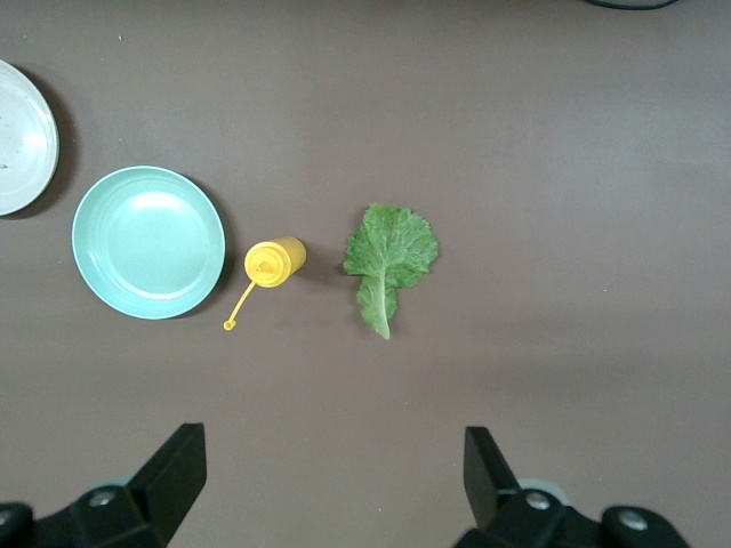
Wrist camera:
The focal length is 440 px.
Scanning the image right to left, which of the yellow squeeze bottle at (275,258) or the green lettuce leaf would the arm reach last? the yellow squeeze bottle
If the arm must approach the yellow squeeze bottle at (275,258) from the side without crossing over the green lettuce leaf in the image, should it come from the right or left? left
